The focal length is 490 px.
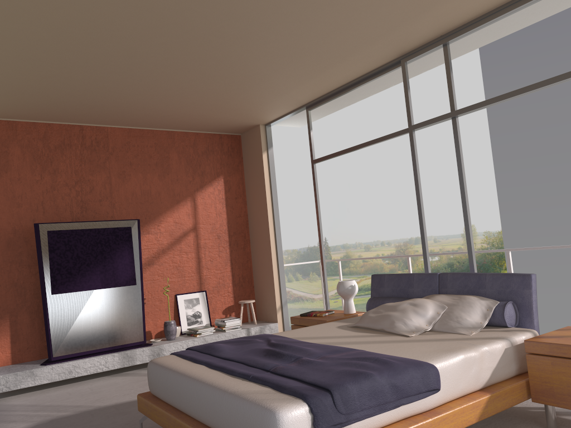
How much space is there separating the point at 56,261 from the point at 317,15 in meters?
3.96

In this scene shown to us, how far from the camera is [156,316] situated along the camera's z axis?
6660 millimetres

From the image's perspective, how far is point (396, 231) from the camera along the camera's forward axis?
2361 cm

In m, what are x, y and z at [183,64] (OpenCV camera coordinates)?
(-0.99, -1.45, 4.79)

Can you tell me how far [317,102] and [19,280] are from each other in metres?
4.20

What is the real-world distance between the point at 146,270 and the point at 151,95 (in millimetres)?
2380

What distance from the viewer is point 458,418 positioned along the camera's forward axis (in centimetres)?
277

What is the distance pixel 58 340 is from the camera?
5.53m

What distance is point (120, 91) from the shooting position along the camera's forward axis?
5.37 metres

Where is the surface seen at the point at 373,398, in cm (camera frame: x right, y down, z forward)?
(44, 93, 248)

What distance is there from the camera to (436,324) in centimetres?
372

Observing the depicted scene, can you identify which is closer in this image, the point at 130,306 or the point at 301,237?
the point at 130,306

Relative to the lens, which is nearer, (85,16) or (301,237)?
(85,16)

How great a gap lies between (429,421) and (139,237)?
4547 mm

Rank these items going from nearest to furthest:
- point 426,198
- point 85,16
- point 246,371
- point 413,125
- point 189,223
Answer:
1. point 246,371
2. point 85,16
3. point 413,125
4. point 189,223
5. point 426,198

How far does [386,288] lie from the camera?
479 centimetres

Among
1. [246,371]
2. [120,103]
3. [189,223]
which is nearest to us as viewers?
[246,371]

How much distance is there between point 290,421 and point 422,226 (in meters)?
3.14

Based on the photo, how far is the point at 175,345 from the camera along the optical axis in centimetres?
617

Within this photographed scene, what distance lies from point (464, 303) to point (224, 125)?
4488 millimetres

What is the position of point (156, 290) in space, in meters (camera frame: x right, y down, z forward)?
(-1.74, 1.04, 6.70)

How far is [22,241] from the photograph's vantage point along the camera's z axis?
19.3 ft
